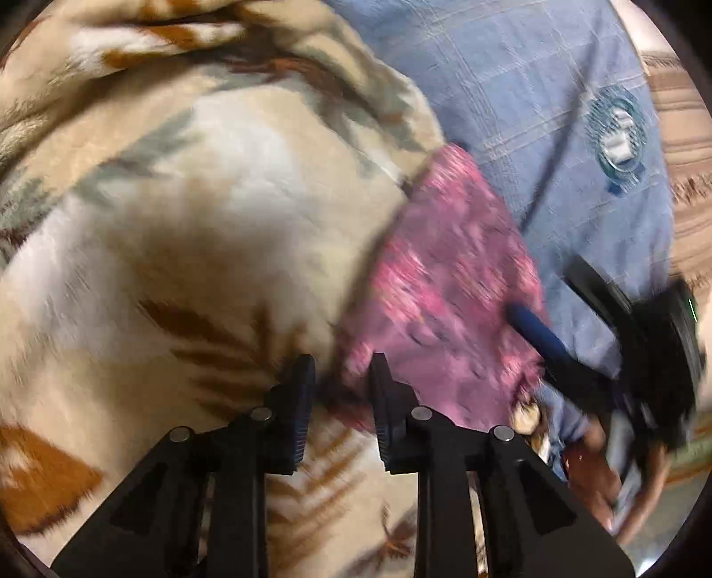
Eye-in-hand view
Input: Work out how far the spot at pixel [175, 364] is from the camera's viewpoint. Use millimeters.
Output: 88
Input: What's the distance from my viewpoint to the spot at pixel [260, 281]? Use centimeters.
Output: 11.3
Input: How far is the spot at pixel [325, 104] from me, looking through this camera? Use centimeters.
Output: 13.7
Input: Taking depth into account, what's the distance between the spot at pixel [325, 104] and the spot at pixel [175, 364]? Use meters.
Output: 0.157
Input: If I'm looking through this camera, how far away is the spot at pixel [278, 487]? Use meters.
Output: 0.107
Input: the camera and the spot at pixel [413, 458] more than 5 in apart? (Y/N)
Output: N
